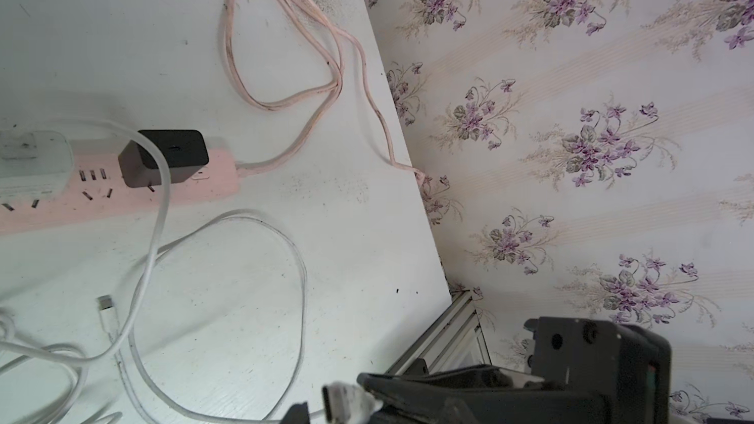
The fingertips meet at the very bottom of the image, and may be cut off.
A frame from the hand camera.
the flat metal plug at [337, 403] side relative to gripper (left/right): left
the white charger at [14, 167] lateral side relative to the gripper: left
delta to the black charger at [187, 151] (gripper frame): left by 14.9 centimeters / up by 1.6 centimeters / forward by 19.9 centimeters
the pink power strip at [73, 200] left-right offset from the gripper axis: left by 22.4 centimeters
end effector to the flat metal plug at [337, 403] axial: 0.8 centimeters
